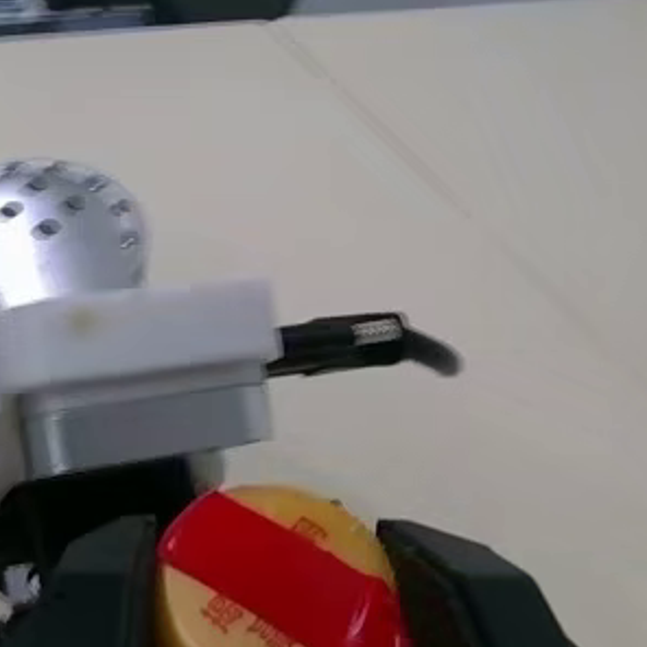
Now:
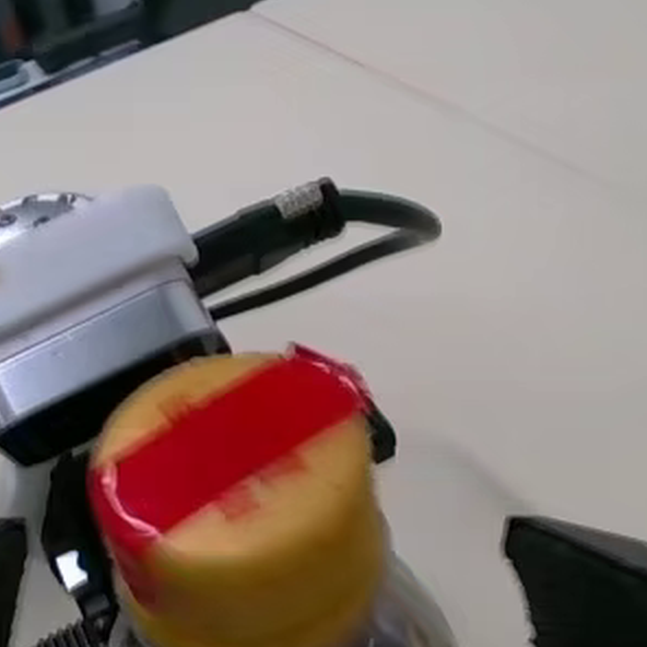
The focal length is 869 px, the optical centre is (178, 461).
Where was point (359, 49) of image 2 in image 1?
[366, 100]
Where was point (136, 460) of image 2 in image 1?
moved
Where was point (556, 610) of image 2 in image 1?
on the gripper
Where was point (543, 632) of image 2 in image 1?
on the gripper
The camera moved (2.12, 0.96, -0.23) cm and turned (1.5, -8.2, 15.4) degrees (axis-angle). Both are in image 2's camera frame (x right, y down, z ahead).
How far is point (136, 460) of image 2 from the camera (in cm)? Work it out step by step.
Same point in image 1: it moved, so can't triangulate
Estimated depth ≈ 8.8 cm
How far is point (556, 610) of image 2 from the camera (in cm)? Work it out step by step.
Same point in image 1: it moves with the camera, so can't triangulate
Estimated depth ≈ 9.1 cm
